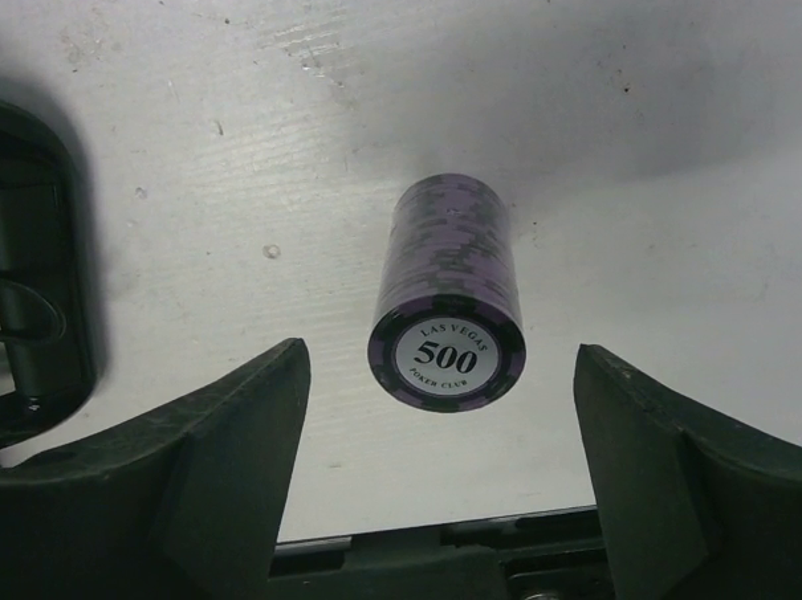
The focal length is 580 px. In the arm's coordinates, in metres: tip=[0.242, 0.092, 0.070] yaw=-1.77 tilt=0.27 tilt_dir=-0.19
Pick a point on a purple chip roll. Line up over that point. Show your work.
Purple chip roll: at (446, 351)
Going straight down, the gripper lands at: (440, 351)
Gap right in the picture ≈ 0.001 m
Gap up in the picture ≈ 0.003 m
Picture right, in the arm's axes = (cos(yaw), sin(yaw)) = (cos(-1.77), sin(-1.77)) = (-0.198, -0.980)
Picture up, in the arm's axes = (-sin(yaw), cos(yaw)) = (0.980, -0.198)
Move = gap right × picture right + gap up × picture up = 0.001 × (-0.198, -0.980) + 0.003 × (0.980, -0.198) = (0.003, -0.002) m
Target = tip + move = (0.242, 0.092) + (0.003, -0.002) = (0.245, 0.090) m
Distance to move = √(0.003² + (-0.002)²) = 0.004 m
Lined up to begin with (within 0.02 m)? 0.004 < 0.02, so yes
